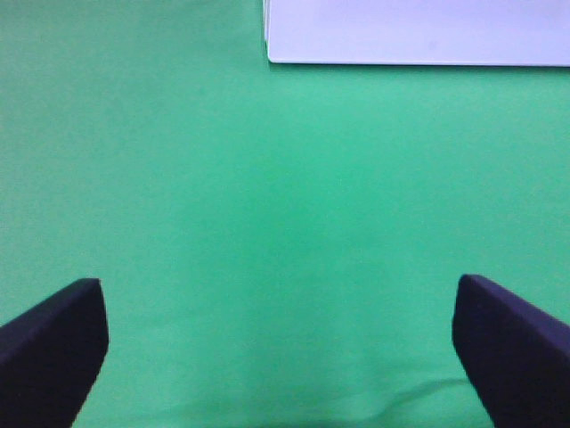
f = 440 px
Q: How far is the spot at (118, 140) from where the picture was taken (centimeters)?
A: Its depth is about 42.4 cm.
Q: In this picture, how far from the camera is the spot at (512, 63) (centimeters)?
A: 47.5 cm, roughly.
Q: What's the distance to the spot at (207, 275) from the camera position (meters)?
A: 0.362 m from the camera.
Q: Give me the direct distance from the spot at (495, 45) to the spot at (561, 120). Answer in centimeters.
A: Around 10.1 cm.
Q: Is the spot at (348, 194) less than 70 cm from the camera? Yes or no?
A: Yes
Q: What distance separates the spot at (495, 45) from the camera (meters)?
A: The depth is 0.457 m.
